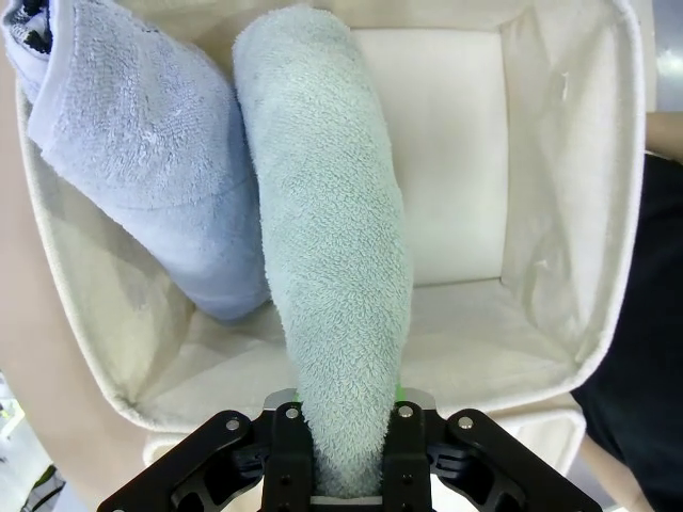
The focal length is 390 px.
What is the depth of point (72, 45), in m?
0.076
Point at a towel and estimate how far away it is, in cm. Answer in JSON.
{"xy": [337, 266], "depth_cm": 11.4}
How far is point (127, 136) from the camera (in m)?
0.118
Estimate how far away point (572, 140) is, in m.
0.179
